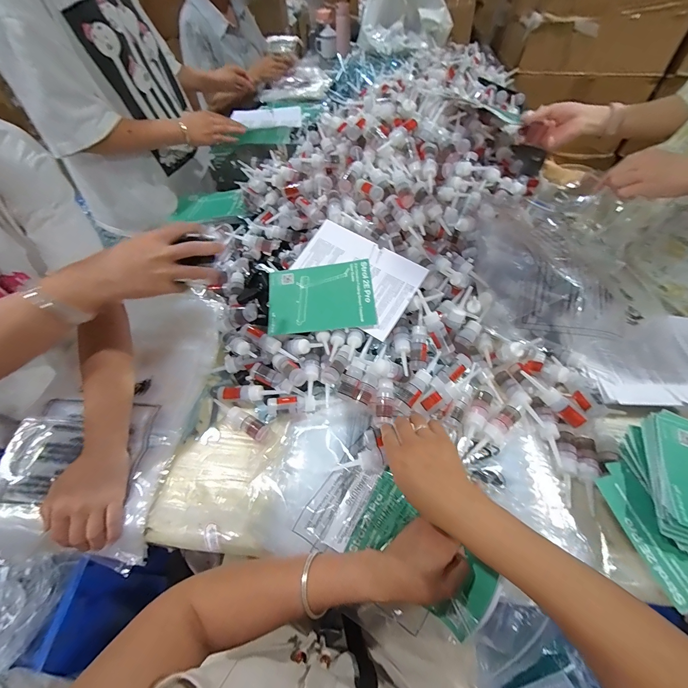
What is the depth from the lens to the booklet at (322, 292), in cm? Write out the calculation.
Opposite edges: (268, 308), (374, 294)
Physical size parallel to the image plane ≈ 17.7 cm
Size in pixels = √((374 - 268)² + (308 - 294)²) = 107 px
Focal length ≈ 320 px
Distance = focal length × physical size / size in pixels = 320 × 17.7 / 107 = 52.9 cm
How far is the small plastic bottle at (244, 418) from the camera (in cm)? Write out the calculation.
Opposite edges: (214, 401), (268, 431)
Physical size parallel to the image plane ≈ 9.4 cm
Size in pixels = √((268 - 214)² + (431 - 401)²) = 62 px
Distance = focal length × physical size / size in pixels = 320 × 9.4 / 62 = 48.5 cm
